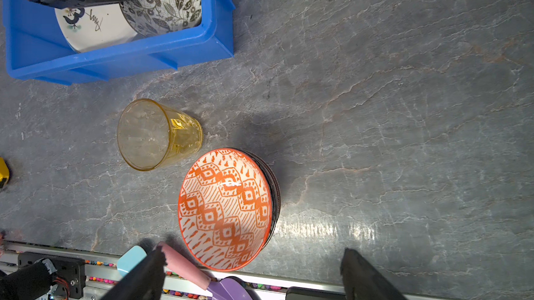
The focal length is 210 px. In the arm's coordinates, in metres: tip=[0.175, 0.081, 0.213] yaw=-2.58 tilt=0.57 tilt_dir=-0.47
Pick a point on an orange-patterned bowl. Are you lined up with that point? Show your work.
Orange-patterned bowl: at (225, 208)
Spot straight below the gripper: (296, 183)
Gap right in the picture ≈ -0.084 m
Gap up in the picture ≈ -0.027 m
Picture right, in the arm's axes = (cos(yaw), sin(yaw)) = (cos(-2.58), sin(-2.58)) = (-0.846, -0.533)
Picture up, in the arm's axes = (-sin(yaw), cos(yaw)) = (0.533, -0.846)
Move = gap right × picture right + gap up × picture up = -0.084 × (-0.846, -0.533) + (-0.027) × (0.533, -0.846) = (0.057, 0.068) m
Goal = tip + move = (0.175, 0.081) + (0.057, 0.068) = (0.232, 0.149) m
Distance to move = √(0.057² + 0.068²) = 0.089 m
Lined up (within 0.02 m)? 0.089 ≥ 0.02, so no
